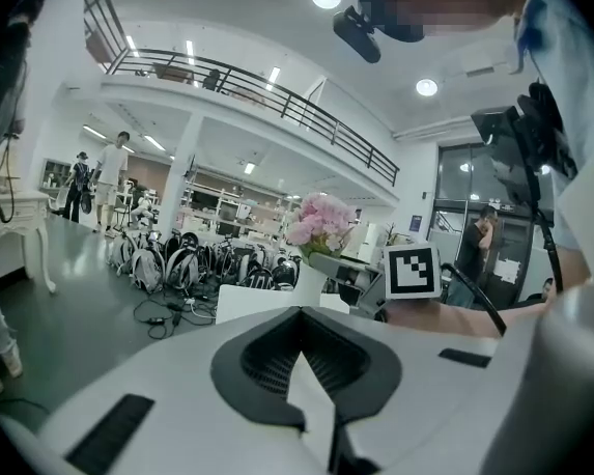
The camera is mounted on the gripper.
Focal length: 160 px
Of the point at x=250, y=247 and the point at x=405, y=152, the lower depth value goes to the point at x=250, y=247.
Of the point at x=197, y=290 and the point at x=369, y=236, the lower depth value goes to the point at x=197, y=290.
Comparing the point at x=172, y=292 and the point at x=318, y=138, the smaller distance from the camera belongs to the point at x=172, y=292.
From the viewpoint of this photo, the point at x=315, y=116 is 9.4 ft away.
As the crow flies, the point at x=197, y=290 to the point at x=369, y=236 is 14.4 ft.
